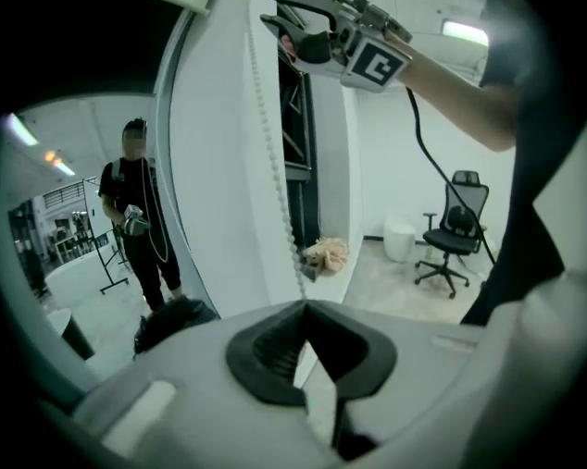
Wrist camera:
how far is it the surface at column 191, row 119 to the surface at column 379, row 203
I need it in cm. Roughly is fine. Digits only. -> 237
how far is it the surface at column 197, row 205 to the surface at column 384, row 128
I need it in cm. Roughly is fine. Digits only. -> 251
how far is it the surface at column 365, row 296 to the surface at column 290, row 117
I need it in cm. Roughly is fine. Digits only. -> 160
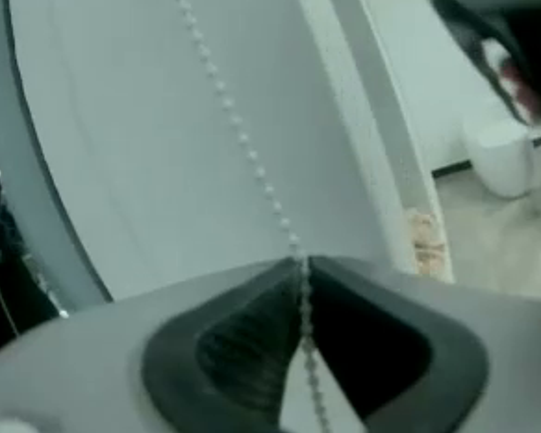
how far is it the blind at pixel column 180, row 60 to the surface at column 88, row 49
I need it in cm. Roughly is fine. Digits only. -> 11
how far is it the surface at column 434, row 21 to the surface at column 358, row 245
I need it in cm. Roughly is fine. Digits only. -> 236
how far is it the surface at column 119, row 61 to the surface at column 469, row 248
I need it in cm. Roughly is fine. Digits only. -> 175
